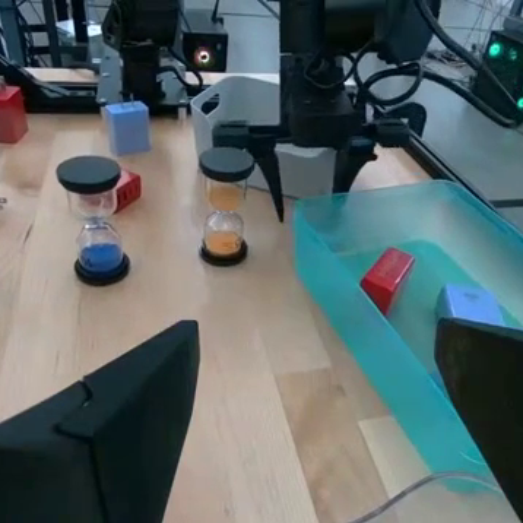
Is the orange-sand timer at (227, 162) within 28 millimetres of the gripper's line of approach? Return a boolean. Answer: false
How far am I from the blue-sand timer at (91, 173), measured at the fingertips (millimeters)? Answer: 300
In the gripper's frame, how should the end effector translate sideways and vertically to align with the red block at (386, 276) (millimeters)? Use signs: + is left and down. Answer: (-75, 90)
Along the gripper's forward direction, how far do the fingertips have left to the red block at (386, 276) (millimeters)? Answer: 255
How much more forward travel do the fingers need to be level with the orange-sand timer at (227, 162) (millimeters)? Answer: 301
